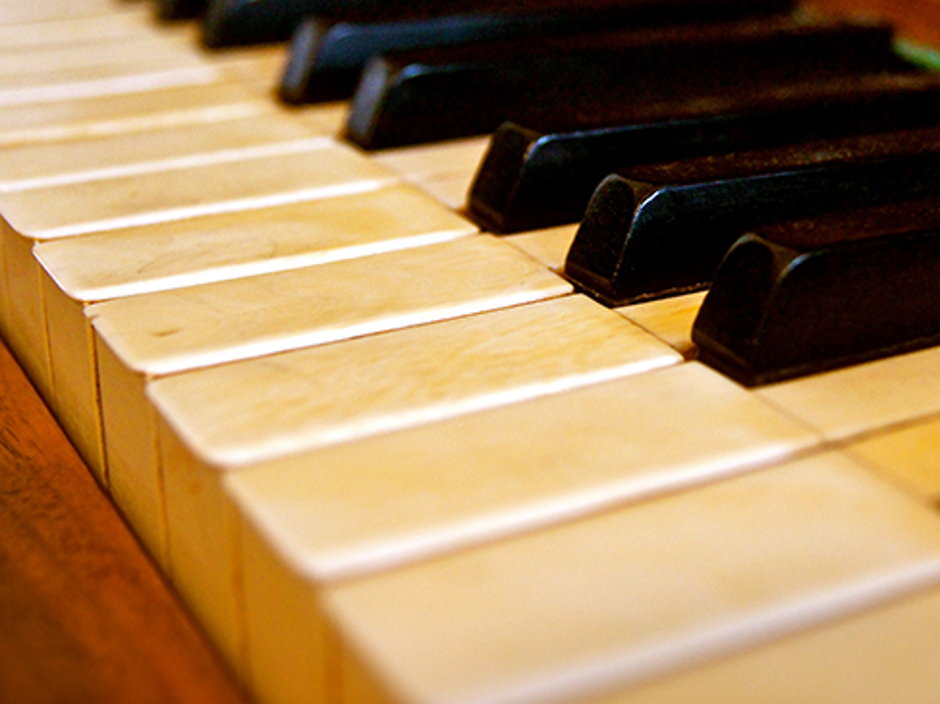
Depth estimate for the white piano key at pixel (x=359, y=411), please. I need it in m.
The z-distance from the camera to the white piano key at pixel (x=359, y=411) is 0.212 meters.

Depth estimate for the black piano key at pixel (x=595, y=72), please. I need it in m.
The z-distance from the camera to the black piano key at pixel (x=595, y=72) is 0.308 meters.

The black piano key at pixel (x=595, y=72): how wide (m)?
The span of the black piano key at pixel (x=595, y=72) from edge to edge is 0.010 meters.

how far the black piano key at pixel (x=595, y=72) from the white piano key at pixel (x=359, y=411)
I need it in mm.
A string stretched from the black piano key at pixel (x=595, y=72) to the white piano key at pixel (x=359, y=411) would measure 107 millimeters.

